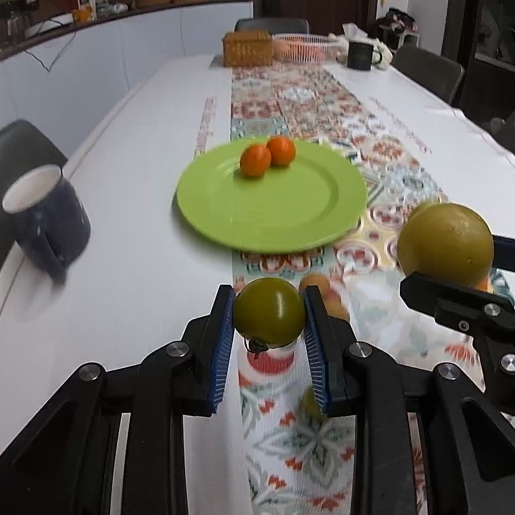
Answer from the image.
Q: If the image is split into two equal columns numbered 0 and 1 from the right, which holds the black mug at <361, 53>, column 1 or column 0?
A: Column 0
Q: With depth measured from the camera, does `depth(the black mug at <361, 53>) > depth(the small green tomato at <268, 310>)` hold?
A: Yes
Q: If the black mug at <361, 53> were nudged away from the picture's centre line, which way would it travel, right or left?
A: Right
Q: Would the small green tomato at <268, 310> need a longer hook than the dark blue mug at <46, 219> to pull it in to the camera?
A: No
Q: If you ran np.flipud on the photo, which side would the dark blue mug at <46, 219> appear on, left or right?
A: Left
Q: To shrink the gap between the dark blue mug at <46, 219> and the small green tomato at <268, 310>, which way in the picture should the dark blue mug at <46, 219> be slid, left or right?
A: Right
